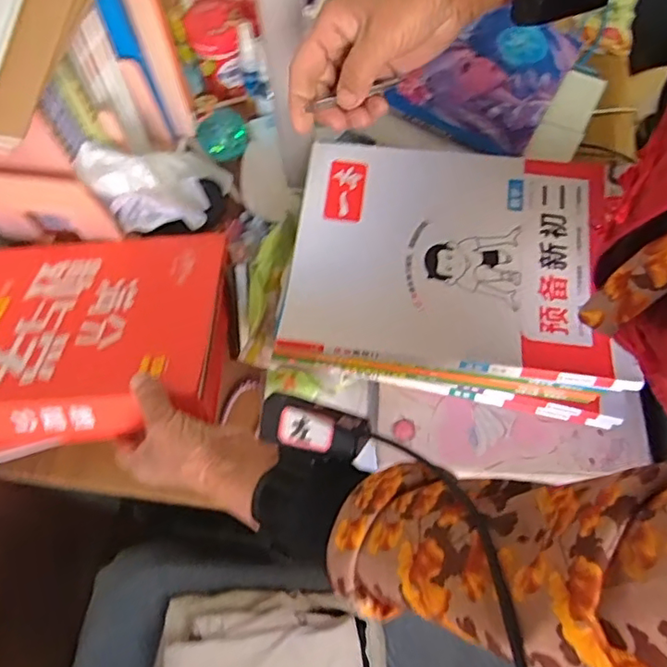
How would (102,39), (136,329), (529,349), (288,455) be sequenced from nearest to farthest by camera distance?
1. (288,455)
2. (529,349)
3. (136,329)
4. (102,39)

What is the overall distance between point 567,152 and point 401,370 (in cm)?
32.7

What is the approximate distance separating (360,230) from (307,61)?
0.157m

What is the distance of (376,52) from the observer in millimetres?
370

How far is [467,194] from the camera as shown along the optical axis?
51.8cm

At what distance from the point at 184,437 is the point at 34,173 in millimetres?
312

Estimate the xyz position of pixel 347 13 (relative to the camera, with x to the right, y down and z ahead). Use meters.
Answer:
(0.009, -0.211, 0.373)

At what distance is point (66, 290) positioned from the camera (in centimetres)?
56.8

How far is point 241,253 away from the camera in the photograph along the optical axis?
1.958 feet

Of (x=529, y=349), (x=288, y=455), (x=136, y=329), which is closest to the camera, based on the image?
(x=288, y=455)

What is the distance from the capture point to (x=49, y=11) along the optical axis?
0.456 m

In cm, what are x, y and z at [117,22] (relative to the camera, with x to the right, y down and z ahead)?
(-22.0, -31.7, 59.1)

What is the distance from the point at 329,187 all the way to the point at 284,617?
0.463m

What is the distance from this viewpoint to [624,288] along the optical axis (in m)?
0.285

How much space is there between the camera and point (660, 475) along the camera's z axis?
9.77 inches

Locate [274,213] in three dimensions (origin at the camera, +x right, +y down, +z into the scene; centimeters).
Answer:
(-6.6, -13.7, 64.9)

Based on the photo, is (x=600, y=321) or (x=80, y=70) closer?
(x=600, y=321)

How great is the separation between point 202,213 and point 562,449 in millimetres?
445

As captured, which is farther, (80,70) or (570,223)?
(80,70)

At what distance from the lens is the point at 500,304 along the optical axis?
0.479 meters

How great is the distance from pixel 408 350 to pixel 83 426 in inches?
10.66

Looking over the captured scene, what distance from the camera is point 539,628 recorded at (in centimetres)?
23.4
